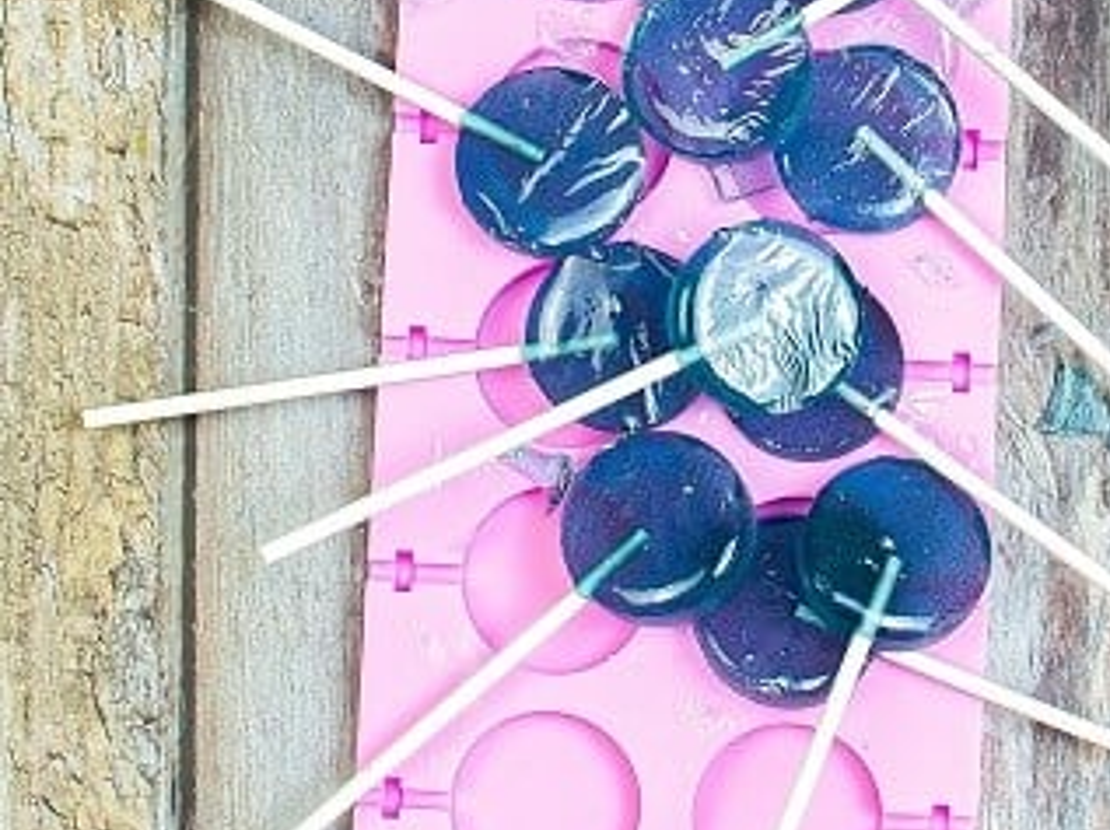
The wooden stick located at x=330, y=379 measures 0.4 cm across.
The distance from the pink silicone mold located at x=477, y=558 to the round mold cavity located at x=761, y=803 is 6.5 cm.
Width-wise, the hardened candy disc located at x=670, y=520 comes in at 3.3 cm.
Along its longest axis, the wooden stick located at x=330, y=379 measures 9.1 cm.
